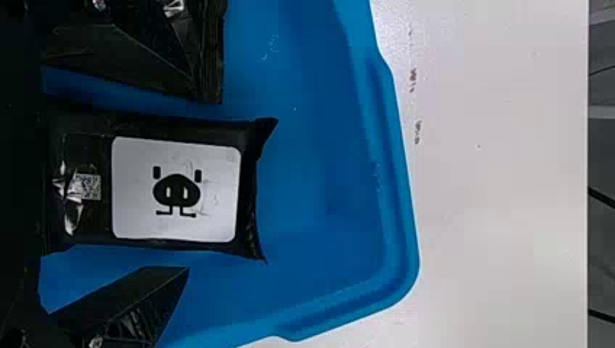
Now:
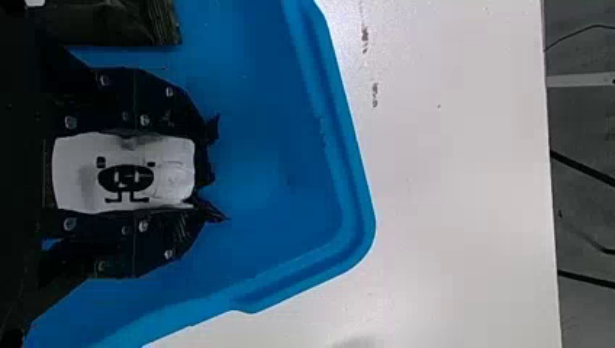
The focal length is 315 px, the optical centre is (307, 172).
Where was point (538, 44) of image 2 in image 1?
[584, 91]
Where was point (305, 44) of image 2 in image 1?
[369, 93]
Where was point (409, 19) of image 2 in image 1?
[457, 61]
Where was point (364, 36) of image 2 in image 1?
[412, 77]
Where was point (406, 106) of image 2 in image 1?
[447, 144]
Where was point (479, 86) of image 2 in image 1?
[520, 128]
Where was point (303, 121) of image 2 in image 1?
[356, 160]
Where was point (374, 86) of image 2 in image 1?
[418, 123]
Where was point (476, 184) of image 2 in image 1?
[510, 224]
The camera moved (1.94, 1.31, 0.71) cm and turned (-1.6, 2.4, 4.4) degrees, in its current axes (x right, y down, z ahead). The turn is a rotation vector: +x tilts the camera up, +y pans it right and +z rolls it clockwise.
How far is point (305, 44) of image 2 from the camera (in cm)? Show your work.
In image 1: (369, 93)
Lens distortion: small
Corrected for the turn = (369, 93) rotated by (1.6, -2.4, -4.4) degrees = (349, 80)
Parallax in x = 349 - 305 = 44 px
Pixels from centre = 349 - 307 = 42 px
Depth = (focal length · move right - pixels from centre · move ahead) / parallax = (315 · 1.94 - 42 · 0.71) / 44 = (611.1 - 29.82) / 44 = 581.28 / 44 = 13.2 cm
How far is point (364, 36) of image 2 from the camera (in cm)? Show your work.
In image 1: (412, 77)
Lens distortion: small
Corrected for the turn = (412, 77) rotated by (1.6, -2.4, -4.4) degrees = (391, 61)
Parallax in x = 391 - 364 = 27 px
Pixels from centre = 391 - 307 = 84 px
Depth = (focal length · move right - pixels from centre · move ahead) / parallax = (315 · 1.94 - 84 · 0.71) / 27 = (611.1 - 59.64) / 27 = 551.46 / 27 = 20.4 cm
